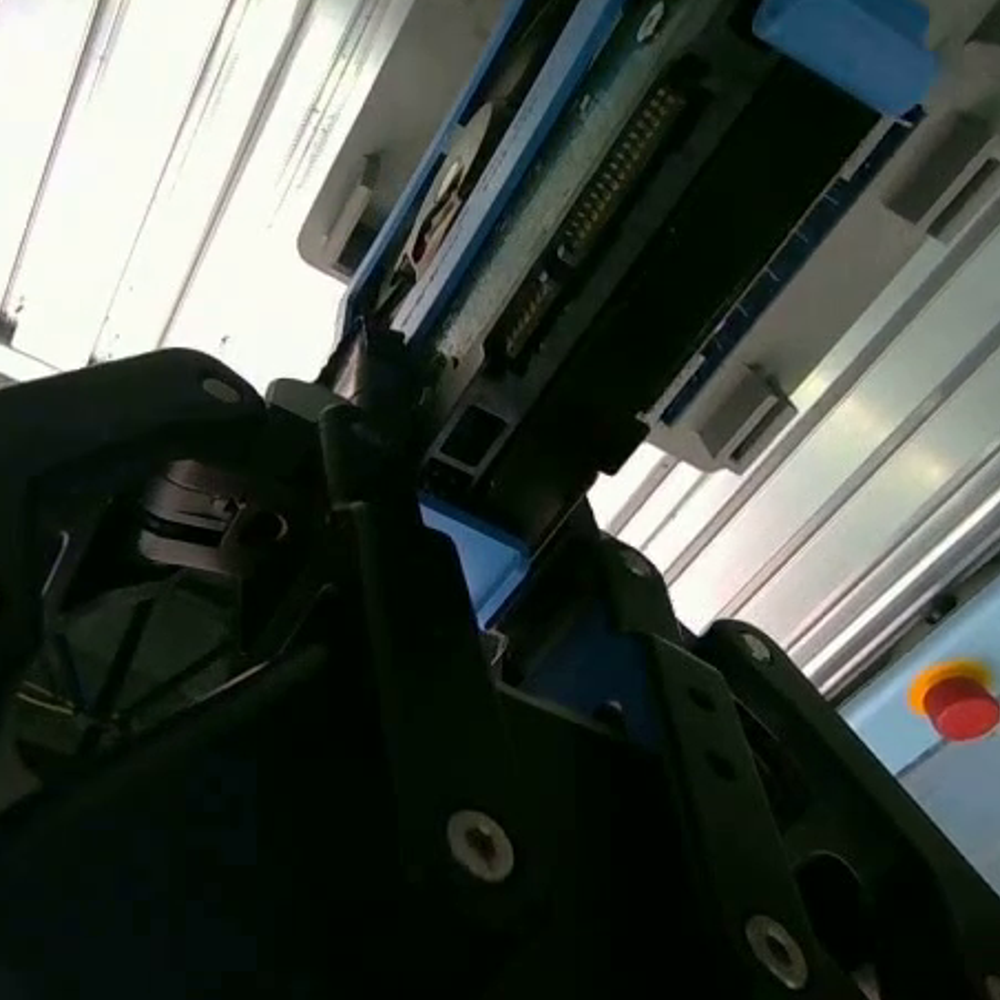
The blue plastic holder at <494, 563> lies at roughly 12.4 centimetres from the camera.
